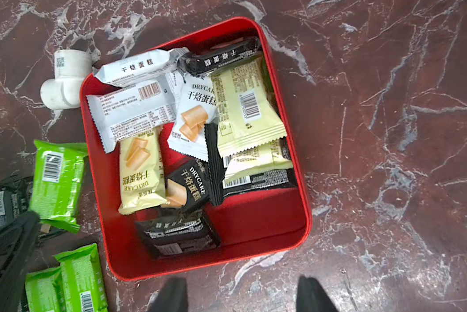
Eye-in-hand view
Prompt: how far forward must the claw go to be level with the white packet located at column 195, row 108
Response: about 0.196 m

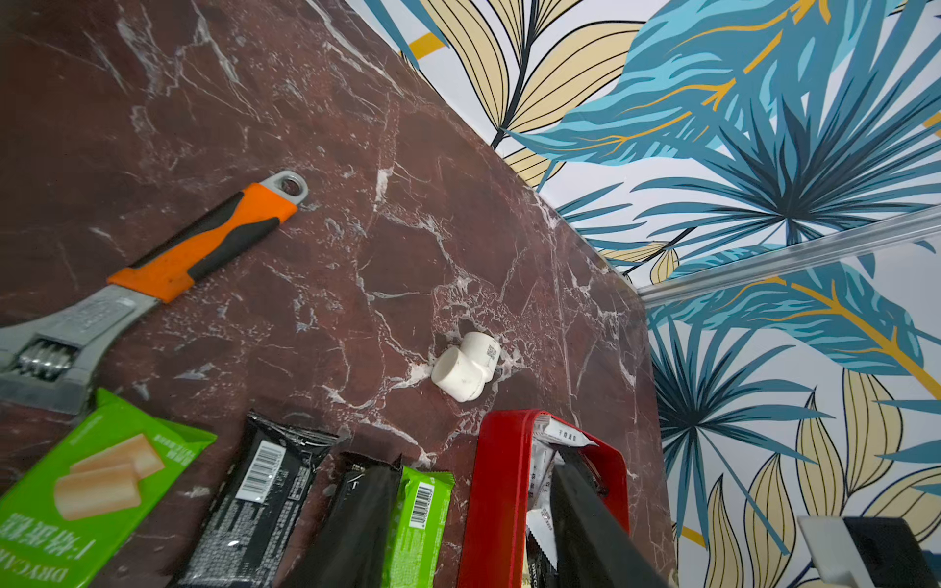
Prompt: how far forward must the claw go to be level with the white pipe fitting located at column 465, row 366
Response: about 0.159 m

